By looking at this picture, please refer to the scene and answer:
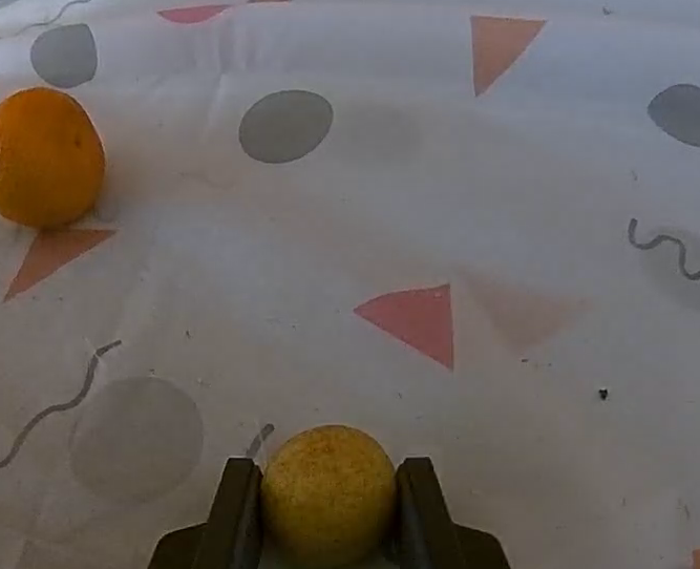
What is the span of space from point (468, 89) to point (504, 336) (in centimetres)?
9.9

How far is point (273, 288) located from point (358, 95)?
0.084m

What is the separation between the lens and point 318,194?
0.182 meters

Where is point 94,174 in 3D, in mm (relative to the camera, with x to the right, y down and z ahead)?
(-73, -32, 174)

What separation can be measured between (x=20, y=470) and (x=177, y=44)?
0.157 metres

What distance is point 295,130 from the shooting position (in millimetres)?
200

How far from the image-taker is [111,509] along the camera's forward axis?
0.120m

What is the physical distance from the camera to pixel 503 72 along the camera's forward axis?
0.206 meters

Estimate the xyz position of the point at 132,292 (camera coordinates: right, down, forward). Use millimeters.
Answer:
(-56, 2, 159)

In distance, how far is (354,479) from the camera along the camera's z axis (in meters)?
0.107

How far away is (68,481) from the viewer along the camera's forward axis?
0.123 metres

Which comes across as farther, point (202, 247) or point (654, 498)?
point (202, 247)

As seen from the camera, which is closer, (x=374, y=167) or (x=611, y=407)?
(x=611, y=407)

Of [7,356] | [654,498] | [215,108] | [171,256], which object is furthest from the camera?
[215,108]

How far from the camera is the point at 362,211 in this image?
0.177m

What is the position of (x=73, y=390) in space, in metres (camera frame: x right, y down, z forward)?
(-0.064, 0.024, 0.139)

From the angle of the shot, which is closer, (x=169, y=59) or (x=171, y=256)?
(x=171, y=256)

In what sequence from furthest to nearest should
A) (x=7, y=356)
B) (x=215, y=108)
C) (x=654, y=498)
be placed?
(x=215, y=108)
(x=7, y=356)
(x=654, y=498)

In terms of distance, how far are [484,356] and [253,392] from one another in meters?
0.053

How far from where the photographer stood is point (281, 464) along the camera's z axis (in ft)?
0.364

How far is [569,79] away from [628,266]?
7.8 cm

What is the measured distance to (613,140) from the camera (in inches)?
7.71

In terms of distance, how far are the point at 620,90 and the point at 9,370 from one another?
20.8cm
